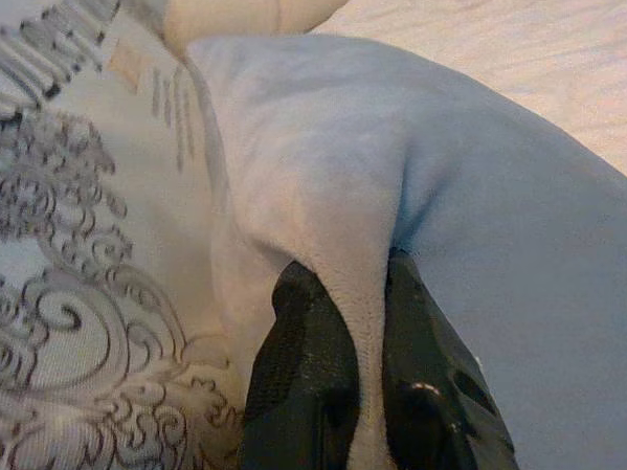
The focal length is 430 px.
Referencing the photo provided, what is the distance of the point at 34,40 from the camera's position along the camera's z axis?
1.076 feet

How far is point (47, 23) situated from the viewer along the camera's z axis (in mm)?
375

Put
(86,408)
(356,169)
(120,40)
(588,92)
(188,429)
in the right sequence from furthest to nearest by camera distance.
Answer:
(120,40) > (588,92) > (188,429) > (86,408) > (356,169)

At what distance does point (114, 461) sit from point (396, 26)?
755 mm

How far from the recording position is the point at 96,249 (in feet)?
0.69

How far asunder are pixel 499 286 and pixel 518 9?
0.60 metres

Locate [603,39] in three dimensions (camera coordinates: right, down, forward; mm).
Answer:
(303, -205, 450)

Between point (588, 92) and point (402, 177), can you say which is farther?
point (588, 92)

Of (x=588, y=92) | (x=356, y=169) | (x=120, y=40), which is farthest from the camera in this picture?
(x=120, y=40)

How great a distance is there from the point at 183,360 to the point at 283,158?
12.6 centimetres

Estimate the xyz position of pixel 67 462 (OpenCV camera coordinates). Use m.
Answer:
(-0.073, 0.067, 0.126)

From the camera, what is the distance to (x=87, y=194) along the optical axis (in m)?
0.24

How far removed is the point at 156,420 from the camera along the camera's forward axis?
0.522ft

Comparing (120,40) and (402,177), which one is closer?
(402,177)

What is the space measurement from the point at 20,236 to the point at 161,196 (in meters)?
0.12

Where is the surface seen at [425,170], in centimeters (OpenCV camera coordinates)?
(3.0, -1.7, 11.4)

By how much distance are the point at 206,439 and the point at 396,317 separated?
0.14m

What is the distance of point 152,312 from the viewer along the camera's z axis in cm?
20.5

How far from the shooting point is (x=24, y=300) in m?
0.16

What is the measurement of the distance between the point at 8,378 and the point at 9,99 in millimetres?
181

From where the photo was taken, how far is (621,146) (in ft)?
1.13

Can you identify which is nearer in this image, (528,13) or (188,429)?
(188,429)

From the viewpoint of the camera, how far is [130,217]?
25.1 cm
